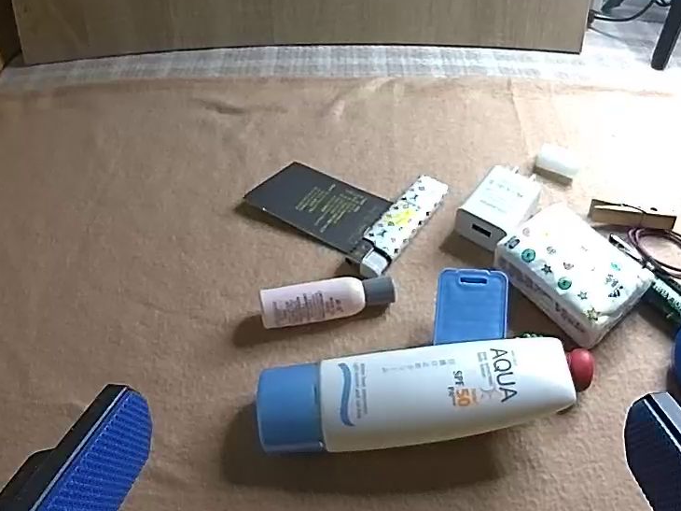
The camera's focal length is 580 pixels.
Measured across, the white bottle near (414, 395) comes to 42 millimeters.
The distance from the camera to the white bottle near (414, 395) is 240 millimeters.
